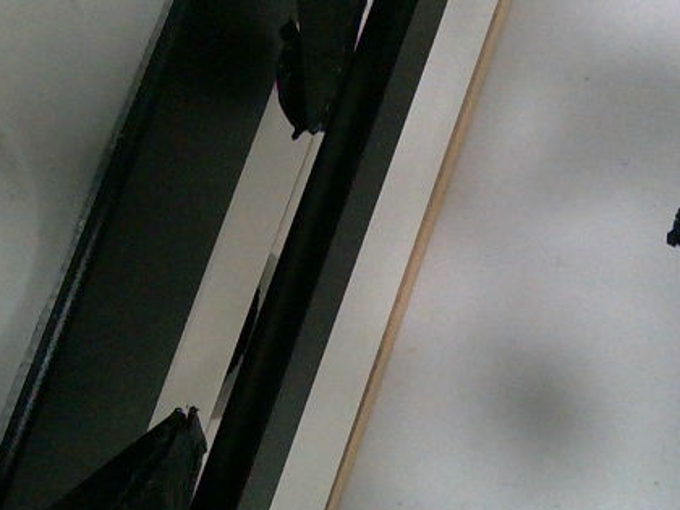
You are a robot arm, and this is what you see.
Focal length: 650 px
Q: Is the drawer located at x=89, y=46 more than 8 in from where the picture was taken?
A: no
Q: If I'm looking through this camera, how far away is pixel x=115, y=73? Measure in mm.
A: 100
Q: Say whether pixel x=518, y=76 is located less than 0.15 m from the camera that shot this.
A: no
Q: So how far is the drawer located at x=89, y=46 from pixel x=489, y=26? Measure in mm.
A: 220
